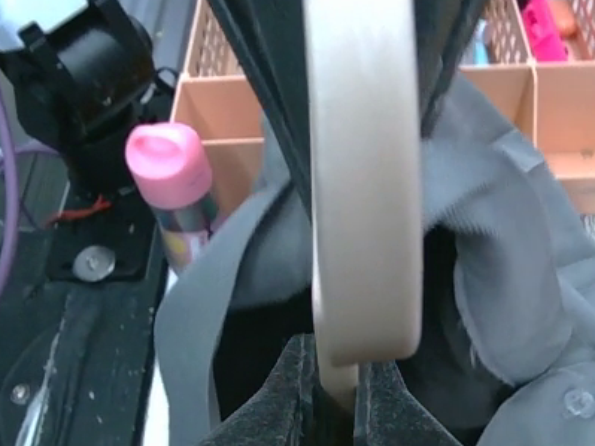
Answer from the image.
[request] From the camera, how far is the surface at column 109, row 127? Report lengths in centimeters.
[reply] 46.1 centimeters
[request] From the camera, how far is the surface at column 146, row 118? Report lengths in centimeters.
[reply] 56.4 centimeters
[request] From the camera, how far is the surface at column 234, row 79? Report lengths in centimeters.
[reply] 45.8 centimeters
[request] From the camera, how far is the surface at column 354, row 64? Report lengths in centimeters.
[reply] 9.2 centimeters
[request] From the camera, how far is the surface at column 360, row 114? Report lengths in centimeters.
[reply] 9.2 centimeters
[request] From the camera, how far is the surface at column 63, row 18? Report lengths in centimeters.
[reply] 40.6 centimeters
